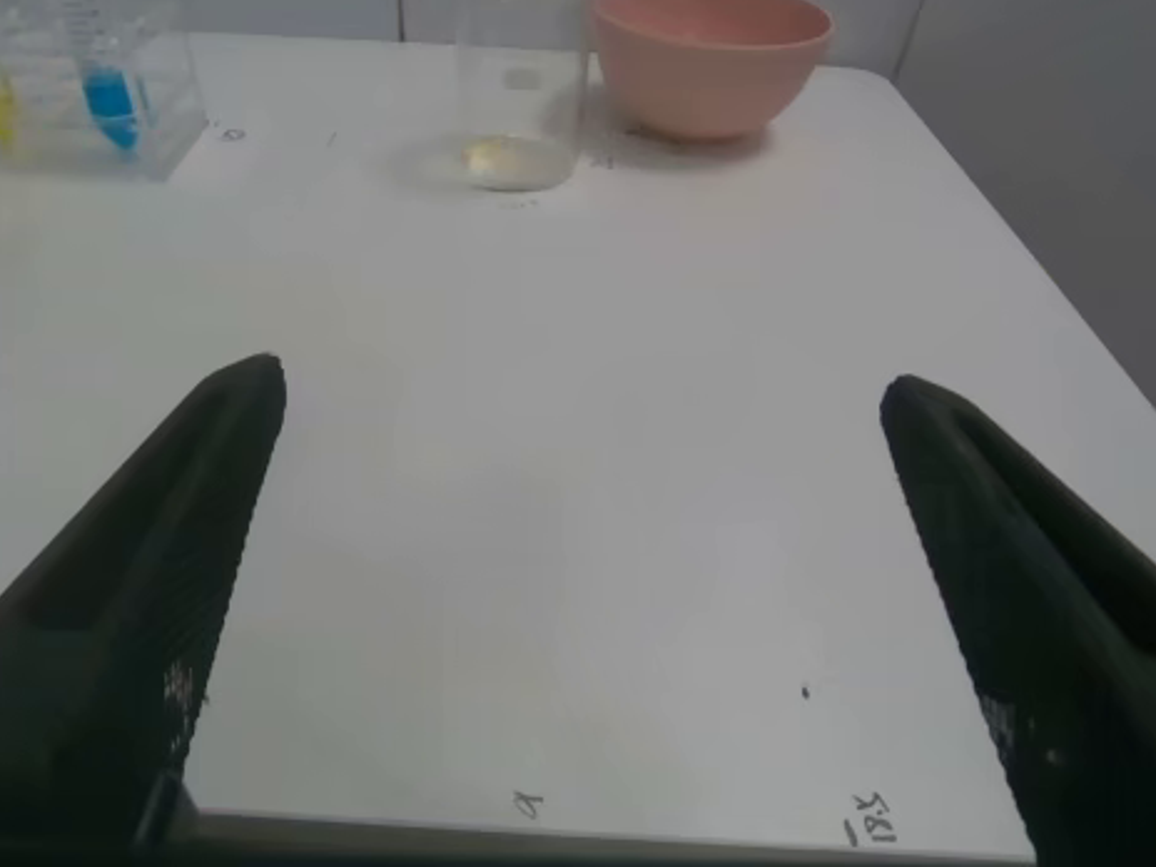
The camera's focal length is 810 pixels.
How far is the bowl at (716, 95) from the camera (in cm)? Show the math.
True size ≈ 12.5 cm
Edge pixels: (601, 59), (818, 59)
Size in the image = 818 − 601 = 217 px
Distance from the camera = focal length × true size ÷ size in the image = 810 × 12.5 ÷ 217 = 46.7 cm
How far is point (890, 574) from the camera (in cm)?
27.5
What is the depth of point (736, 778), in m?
0.221
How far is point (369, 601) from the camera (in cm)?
25.9
